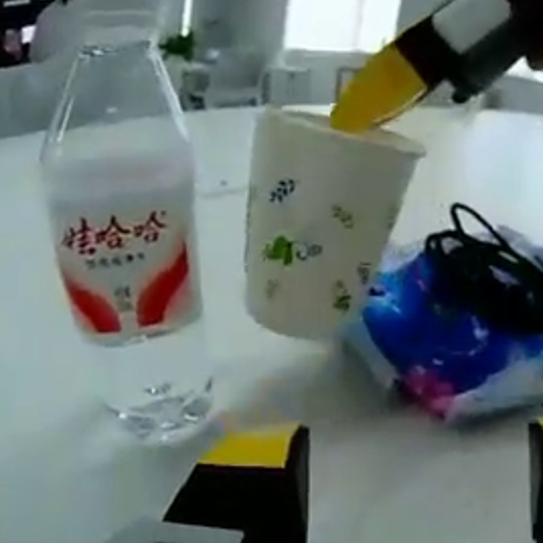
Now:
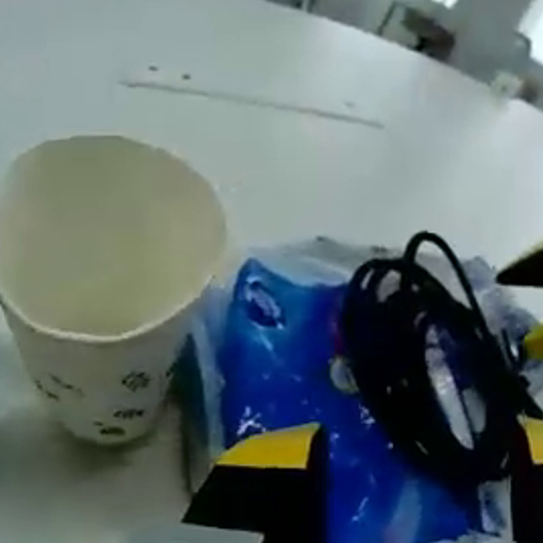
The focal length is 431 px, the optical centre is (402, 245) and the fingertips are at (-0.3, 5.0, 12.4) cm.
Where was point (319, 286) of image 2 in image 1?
[403, 264]
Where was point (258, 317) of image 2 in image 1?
[373, 293]
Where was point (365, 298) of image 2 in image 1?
[437, 254]
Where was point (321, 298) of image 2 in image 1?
[408, 268]
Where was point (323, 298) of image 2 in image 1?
[409, 267]
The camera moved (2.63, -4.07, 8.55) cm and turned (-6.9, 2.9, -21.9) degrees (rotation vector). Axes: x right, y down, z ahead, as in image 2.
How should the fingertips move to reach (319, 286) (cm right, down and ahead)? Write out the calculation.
In image 1: (403, 264)
Lens distortion: small
Corrected for the turn = (403, 264) rotated by (6.9, -2.9, 21.9) degrees = (384, 208)
Disparity in y = 208 - 286 = -78 px
Pixels from centre = 208 - 245 = -37 px
Depth = (focal length * move down - pixels from centre * move ahead) / disparity = (431 * (-4.07) - (-37) * 8.55) / (-78) = (-1754.17 - (-316.35)) / (-78) = -1437.82 / (-78) = 18.4 cm
Right of the camera = (x - centre x) * depth / focal length = (319 - 402) * 18.4 / 431 = -3.5 cm
Down from the camera = (y - centre y) * depth / focal length = (286 - 245) * 18.4 / 431 = 1.8 cm
From the fingertips = (right, down, depth) - fingertips = (-3.5, 1.8, 18.4) - (-0.3, 5.0, 12.4) = (-3.2, -3.2, 6.0) cm
Between the fingers? no
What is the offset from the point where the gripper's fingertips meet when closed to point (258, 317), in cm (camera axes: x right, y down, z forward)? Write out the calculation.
In image 1: (373, 293)
Lens distortion: small
Corrected for the turn = (373, 293) rotated by (6.9, -2.9, 21.9) degrees = (346, 224)
Disparity in y = 224 - 317 = -93 px
Pixels from centre = 224 - 245 = -21 px
Depth = (focal length * move down - pixels from centre * move ahead) / disparity = (431 * (-4.07) - (-21) * 8.55) / (-93) = (-1754.17 - (-179.55)) / (-93) = -1574.62 / (-93) = 16.9 cm
Right of the camera ~ -6.0 cm
Down from the camera ~ 3.0 cm
From the fingertips = (right, down, depth) - fingertips = (-6.0, 3.0, 16.9) - (-0.3, 5.0, 12.4) = (-5.7, -2.0, 4.5) cm
Between the fingers? no
